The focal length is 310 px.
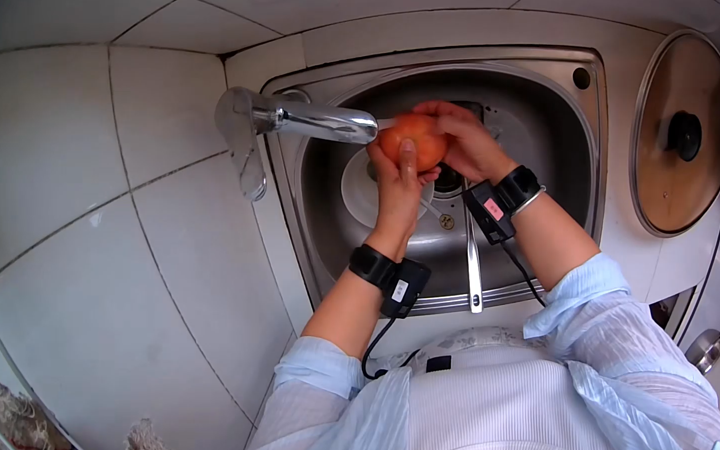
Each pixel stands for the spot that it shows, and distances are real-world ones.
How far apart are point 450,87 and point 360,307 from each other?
399mm

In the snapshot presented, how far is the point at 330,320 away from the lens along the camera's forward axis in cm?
34.7

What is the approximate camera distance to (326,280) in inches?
18.68

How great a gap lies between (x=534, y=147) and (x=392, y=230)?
12.63 inches

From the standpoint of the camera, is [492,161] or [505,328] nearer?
[492,161]

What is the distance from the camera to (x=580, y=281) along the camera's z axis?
252mm

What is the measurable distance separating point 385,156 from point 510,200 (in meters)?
0.160

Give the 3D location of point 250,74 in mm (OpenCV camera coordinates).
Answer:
(-153, -203, 365)

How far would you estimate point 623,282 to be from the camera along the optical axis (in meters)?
0.226

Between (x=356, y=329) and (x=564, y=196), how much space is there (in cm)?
43.0

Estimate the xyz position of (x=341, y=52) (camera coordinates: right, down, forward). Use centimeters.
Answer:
(-2.6, -21.6, 34.3)

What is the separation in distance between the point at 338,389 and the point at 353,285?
0.122m

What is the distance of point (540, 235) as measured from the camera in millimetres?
292

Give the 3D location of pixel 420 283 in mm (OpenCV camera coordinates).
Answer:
(66, 64, 328)

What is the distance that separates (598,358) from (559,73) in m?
0.351

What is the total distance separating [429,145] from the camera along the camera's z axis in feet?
1.174

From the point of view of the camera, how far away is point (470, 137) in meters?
0.315

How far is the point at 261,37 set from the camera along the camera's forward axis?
338 mm

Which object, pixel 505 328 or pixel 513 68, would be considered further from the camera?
pixel 505 328

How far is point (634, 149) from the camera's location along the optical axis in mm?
263
